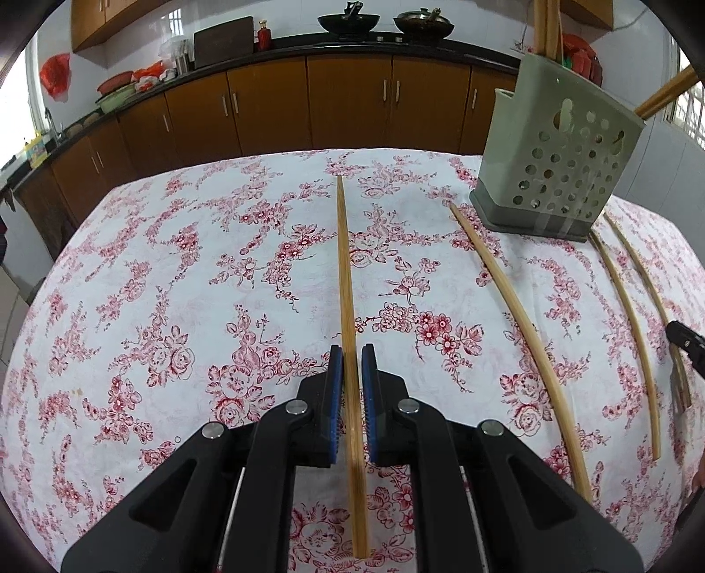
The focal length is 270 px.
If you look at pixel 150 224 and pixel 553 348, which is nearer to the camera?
pixel 553 348

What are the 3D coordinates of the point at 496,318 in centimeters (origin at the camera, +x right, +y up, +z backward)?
(8.4, -1.8, -14.1)

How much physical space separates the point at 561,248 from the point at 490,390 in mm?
157

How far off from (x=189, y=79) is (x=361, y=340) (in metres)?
1.445

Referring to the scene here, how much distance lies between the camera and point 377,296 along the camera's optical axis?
152 millimetres

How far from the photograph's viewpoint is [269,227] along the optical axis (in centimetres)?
19.1

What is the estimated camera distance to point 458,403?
112 mm

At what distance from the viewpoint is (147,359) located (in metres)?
0.122

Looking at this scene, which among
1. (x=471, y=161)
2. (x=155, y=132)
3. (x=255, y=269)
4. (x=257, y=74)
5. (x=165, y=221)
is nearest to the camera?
(x=255, y=269)

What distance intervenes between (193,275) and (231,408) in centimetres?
9.8

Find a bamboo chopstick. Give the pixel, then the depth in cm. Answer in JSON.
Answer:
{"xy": [346, 273], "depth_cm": 16.1}

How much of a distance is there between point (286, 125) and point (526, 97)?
1257mm

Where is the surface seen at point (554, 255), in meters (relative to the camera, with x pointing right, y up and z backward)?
(0.165, 0.025, -0.175)

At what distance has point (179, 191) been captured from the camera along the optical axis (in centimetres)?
23.8

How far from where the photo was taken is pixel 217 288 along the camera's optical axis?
156 millimetres

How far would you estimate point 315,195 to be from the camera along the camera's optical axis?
214 millimetres

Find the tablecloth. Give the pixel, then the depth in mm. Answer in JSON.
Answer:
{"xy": [176, 286], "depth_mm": 158}

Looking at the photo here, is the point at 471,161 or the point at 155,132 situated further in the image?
the point at 155,132

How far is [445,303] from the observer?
149mm

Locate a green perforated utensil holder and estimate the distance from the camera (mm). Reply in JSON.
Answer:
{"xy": [559, 163], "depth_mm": 137}
